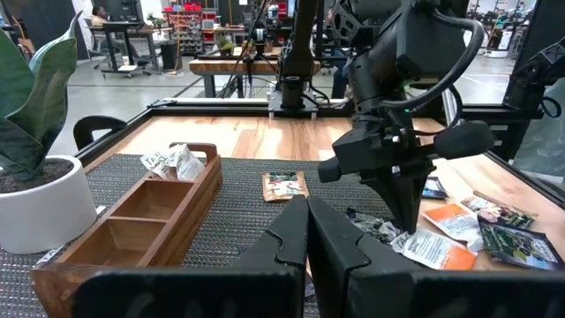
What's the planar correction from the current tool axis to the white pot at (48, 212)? The sideways and vertical offset from the gripper's axis to the white pot at (48, 212) is 26.3 cm left and 9.8 cm down.
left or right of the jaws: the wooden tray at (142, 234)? From the hand's current position, the wooden tray is to the left.
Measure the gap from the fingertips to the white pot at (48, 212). The gap between the jaw tips and the white pot is about 32.7 cm.
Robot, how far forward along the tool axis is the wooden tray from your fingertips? For the fingertips to be even with the wooden tray, the arm must advance 16.5 cm.
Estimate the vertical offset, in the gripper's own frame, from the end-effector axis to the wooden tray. The up/down offset of the wooden tray from the tool axis, in the end effector's frame, is 12.3 cm down.
